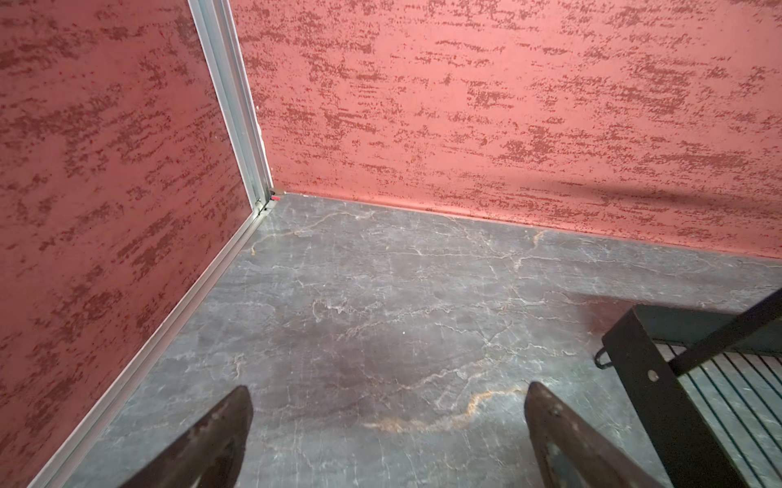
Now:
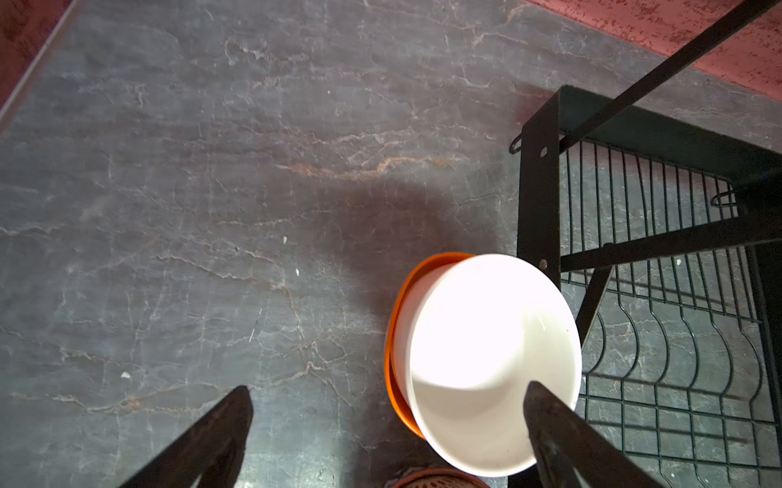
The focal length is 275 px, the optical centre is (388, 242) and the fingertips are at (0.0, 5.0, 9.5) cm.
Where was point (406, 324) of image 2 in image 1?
out of view
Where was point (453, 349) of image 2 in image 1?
out of view
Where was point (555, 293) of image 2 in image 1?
out of view
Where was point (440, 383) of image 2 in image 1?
out of view
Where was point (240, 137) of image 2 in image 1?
[327, 395]
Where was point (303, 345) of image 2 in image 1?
out of view
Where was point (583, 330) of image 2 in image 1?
out of view
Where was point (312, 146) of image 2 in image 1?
[397, 394]
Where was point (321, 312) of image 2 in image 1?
out of view
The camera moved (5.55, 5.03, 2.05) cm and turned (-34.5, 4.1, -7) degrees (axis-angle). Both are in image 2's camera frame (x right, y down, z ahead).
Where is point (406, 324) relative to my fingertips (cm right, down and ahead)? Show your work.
Match in image 1: out of view, so can't triangulate
Depth by eye ≈ 15.1 cm
Right of the camera ≈ 1.0 cm
Down from the camera ≈ 4.3 cm
Offset = (right, down, depth) - fingertips = (1.0, 4.3, 15.1) - (0.0, 5.0, 9.5) = (1.0, -0.7, 5.6) cm
If I closed now, would that point be between the fingertips? no
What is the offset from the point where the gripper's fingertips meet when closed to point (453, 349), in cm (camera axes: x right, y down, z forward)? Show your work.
Match in image 1: out of view, so can't triangulate
Depth by eye ≈ 17.6 cm
Right of the camera ≈ 4.2 cm
Down from the camera ≈ 6.5 cm
Offset = (right, down, depth) - fingertips = (4.2, 6.5, 17.6) - (0.0, 5.0, 9.5) = (4.2, 1.5, 8.1) cm
If I closed now, would that point be between the fingertips? no
